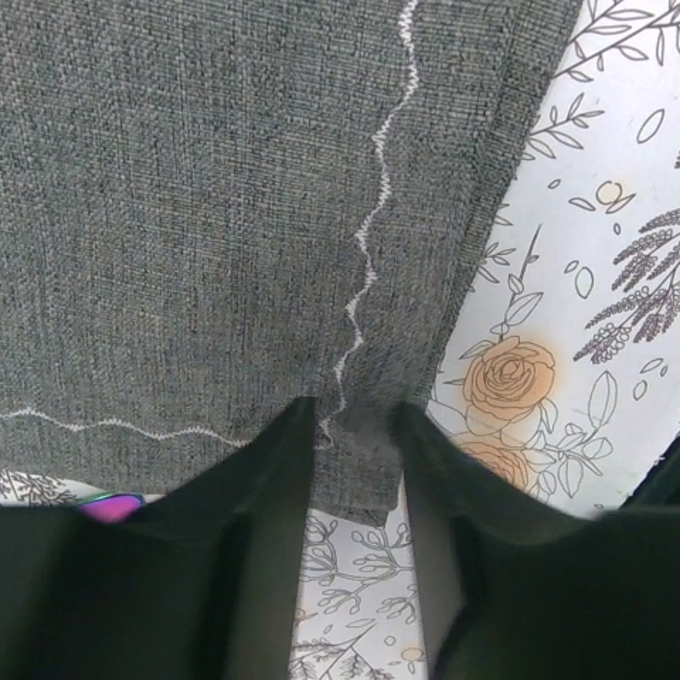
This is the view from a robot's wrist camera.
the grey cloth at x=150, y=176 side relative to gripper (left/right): Left
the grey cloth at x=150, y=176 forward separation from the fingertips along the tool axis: 2.8 cm
